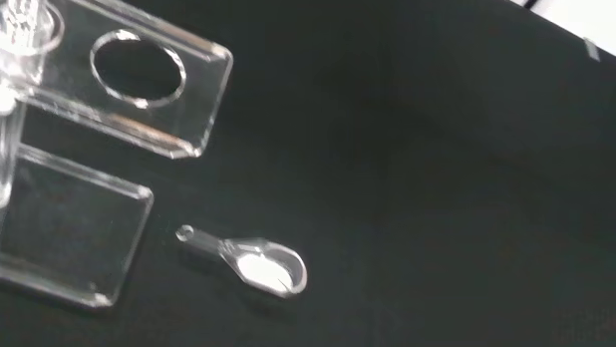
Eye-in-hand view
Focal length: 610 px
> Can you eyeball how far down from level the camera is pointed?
49°.
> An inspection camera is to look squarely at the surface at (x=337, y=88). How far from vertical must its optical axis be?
0°.
